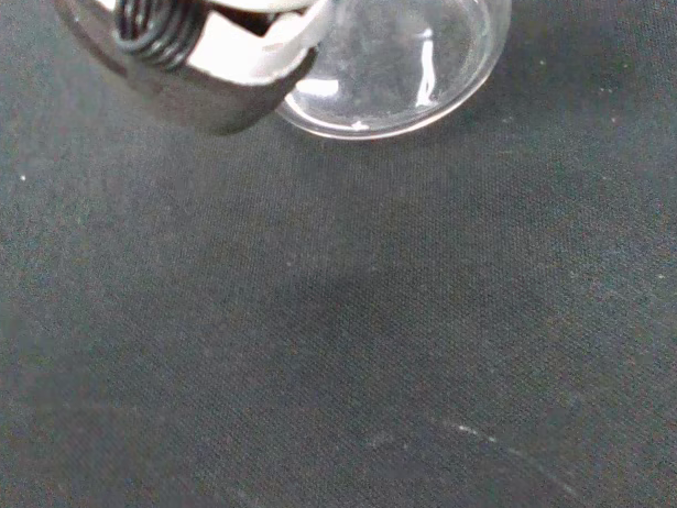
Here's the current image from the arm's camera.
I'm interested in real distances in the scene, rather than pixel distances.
Input: Any idea how far the point at (604,460) is from the point at (413,389)?
Output: roughly 3.4 centimeters
Input: Give the 3D distance separating the point at (189,161) and the point at (390,372).
Output: roughly 7.2 centimeters
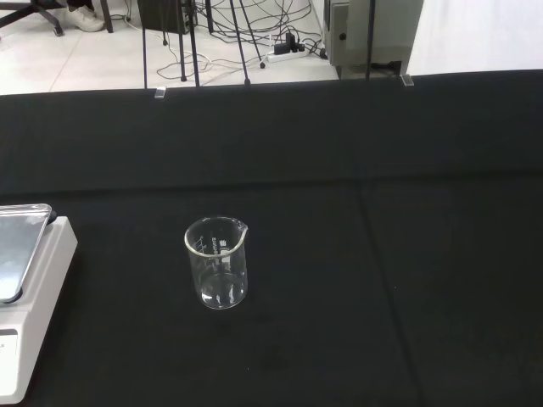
Input: Any idea how far the point at (382,94) is from the point at (132,279)?
Output: roughly 61.0 centimeters
Input: Give the 3D distance separating the point at (201,53) and the point at (32,343).
Output: roughly 254.1 centimeters
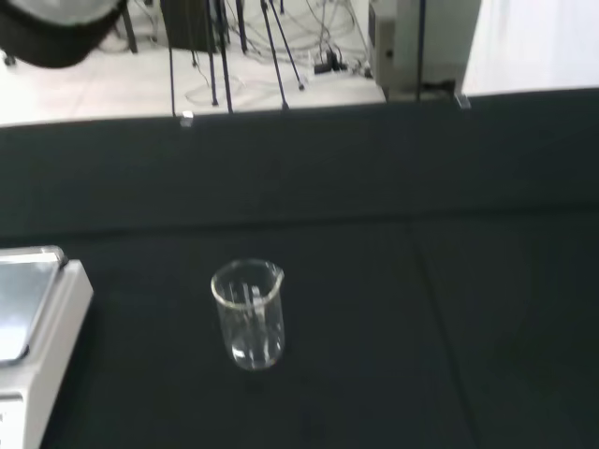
Input: Any idea how far the point at (368,117) is from the point at (102,363)?
Output: roughly 61.1 centimeters
Input: Give the 3D distance separating the point at (173,409) and the point at (30,394).
Output: roughly 13.1 centimeters
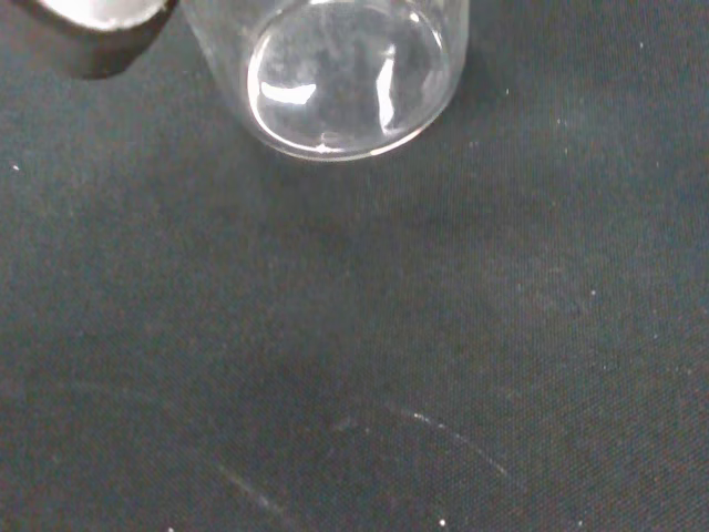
Input: Any idea how far the point at (454,402) is from the point at (478,471)?
Output: roughly 1.4 centimeters
Input: Give the 3D distance separating the point at (182,24) and the point at (176,517).
Output: roughly 13.1 centimeters
